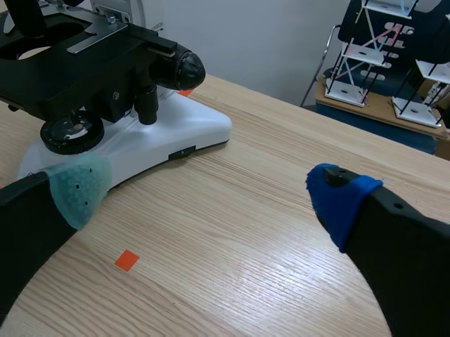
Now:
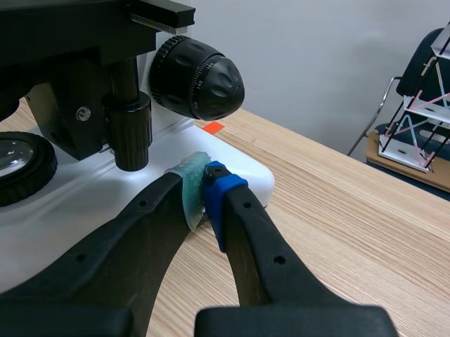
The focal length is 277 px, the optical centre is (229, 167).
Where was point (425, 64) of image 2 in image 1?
[357, 13]
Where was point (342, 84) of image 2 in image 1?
[292, 34]
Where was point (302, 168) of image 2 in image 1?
[252, 113]
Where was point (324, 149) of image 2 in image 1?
[268, 98]
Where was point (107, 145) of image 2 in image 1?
[127, 112]
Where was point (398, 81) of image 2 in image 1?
[338, 28]
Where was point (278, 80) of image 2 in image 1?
[234, 35]
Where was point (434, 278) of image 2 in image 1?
hidden
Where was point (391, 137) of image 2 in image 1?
[333, 80]
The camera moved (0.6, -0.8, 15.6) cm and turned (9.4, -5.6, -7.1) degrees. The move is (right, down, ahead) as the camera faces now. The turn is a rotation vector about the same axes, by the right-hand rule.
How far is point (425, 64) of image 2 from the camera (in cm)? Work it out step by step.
Match in image 1: (357, 13)
Lens distortion: small
Corrected for the turn = (357, 13) rotated by (-9.4, 5.6, 7.1) degrees = (396, 79)
Shift in x = 396 - 425 = -29 px
Pixels from centre = 396 - 229 = 167 px
Depth = (focal length × move right - pixels from centre × move ahead) / shift = (277 × 0.6 - 167 × 15.6) / (-29) = (166.2 - 2605.2) / (-29) = -2439 / (-29) = 84.1 cm
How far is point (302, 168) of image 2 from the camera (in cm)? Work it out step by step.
Match in image 1: (252, 113)
Lens distortion: small
Corrected for the turn = (252, 113) rotated by (-9.4, 5.6, 7.1) degrees = (283, 164)
Shift in x = 283 - 302 = -19 px
Pixels from centre = 283 - 229 = 54 px
Depth = (focal length × move right - pixels from centre × move ahead) / shift = (277 × 0.6 - 54 × 15.6) / (-19) = (166.2 - 842.4) / (-19) = -676.2 / (-19) = 35.6 cm
